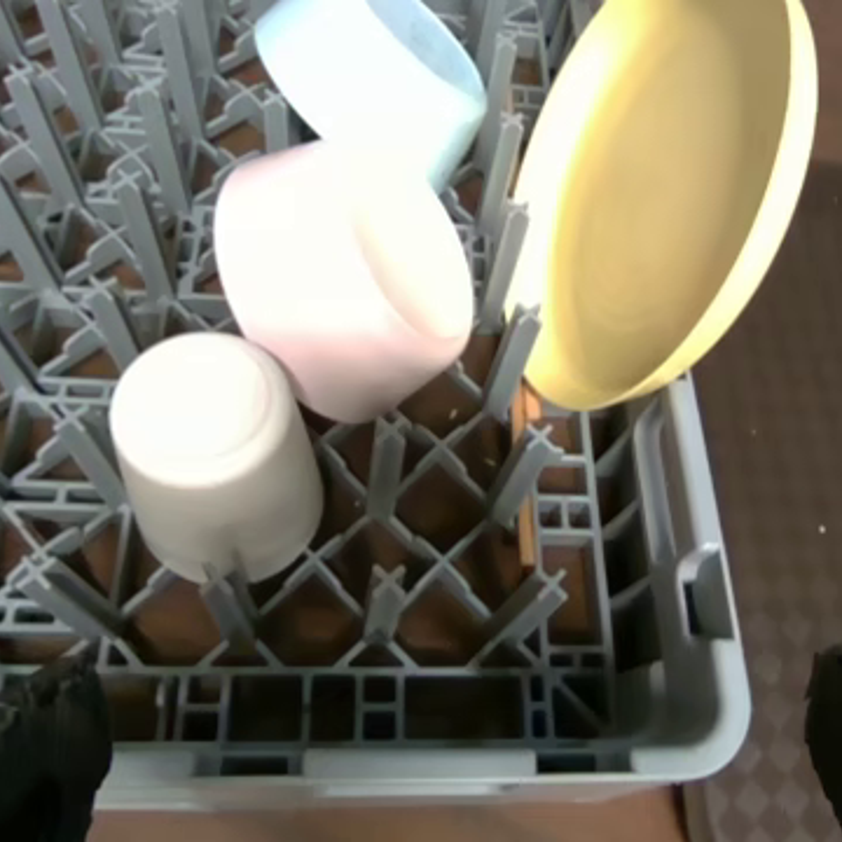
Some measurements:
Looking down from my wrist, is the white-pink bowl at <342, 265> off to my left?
yes
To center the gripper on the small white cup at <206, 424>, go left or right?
From what I can see, left.
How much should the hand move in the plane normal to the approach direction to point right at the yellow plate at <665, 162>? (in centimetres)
Shift 8.9 centimetres right and 3.1 centimetres up.
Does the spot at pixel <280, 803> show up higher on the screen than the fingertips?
No.
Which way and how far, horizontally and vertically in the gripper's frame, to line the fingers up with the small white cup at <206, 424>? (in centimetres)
You'd move 7.8 centimetres left and 3.6 centimetres down.
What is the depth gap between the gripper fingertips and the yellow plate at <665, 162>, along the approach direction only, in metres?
0.259 metres along the approach axis.
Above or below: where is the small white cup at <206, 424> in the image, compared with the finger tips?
The small white cup at <206, 424> appears above the finger tips in the image.
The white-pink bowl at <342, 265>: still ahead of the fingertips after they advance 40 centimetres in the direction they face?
no
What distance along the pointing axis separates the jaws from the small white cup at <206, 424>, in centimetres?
About 14.8 centimetres.
